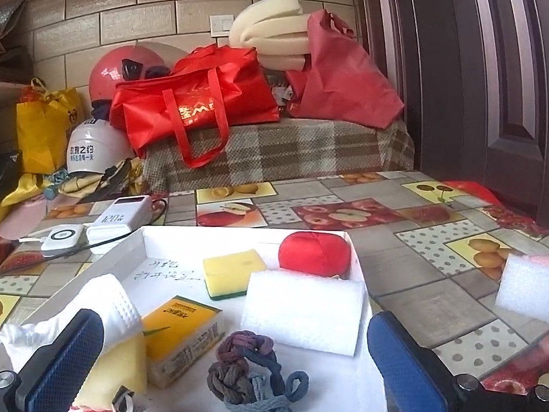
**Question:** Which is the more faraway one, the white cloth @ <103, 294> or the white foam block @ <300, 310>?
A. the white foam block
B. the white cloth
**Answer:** A.

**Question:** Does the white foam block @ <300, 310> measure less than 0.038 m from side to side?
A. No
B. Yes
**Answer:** A.

